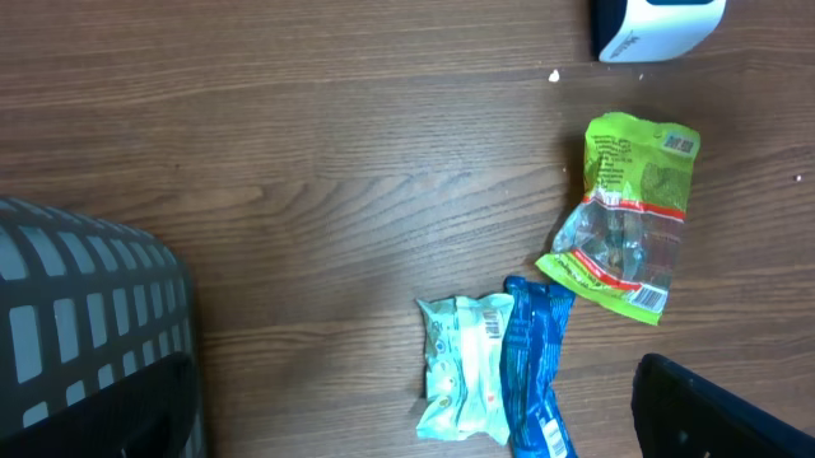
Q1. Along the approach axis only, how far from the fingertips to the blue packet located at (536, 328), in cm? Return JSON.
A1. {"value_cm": 21.2}

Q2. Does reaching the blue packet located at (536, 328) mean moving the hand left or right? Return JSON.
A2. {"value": "right"}

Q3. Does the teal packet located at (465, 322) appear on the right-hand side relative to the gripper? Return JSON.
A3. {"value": true}

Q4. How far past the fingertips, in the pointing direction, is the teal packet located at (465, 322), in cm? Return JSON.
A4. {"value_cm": 20.6}

